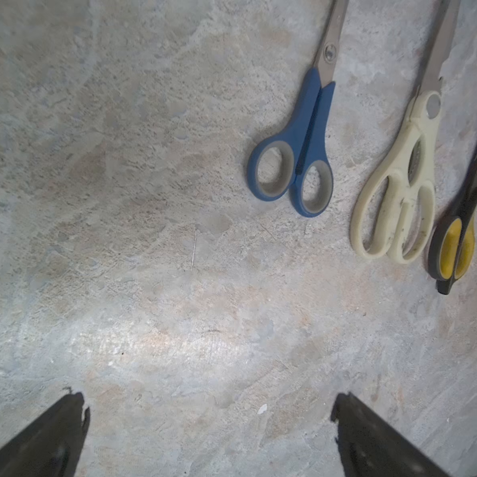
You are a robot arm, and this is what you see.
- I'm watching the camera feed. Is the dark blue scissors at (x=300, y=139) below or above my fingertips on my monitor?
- above
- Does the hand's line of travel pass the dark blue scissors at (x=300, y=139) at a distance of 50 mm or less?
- no
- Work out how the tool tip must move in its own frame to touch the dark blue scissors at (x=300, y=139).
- 54 mm to the right; 71 mm up; 112 mm forward
